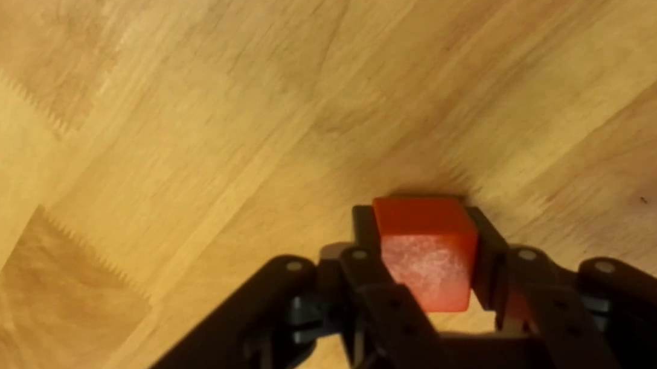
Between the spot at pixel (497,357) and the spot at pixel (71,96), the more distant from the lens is the spot at pixel (71,96).
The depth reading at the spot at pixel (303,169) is 18.6 cm.
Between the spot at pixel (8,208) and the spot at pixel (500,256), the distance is 23.7 cm.
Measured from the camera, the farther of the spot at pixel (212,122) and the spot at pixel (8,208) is the spot at pixel (8,208).
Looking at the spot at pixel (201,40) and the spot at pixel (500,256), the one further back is the spot at pixel (201,40).
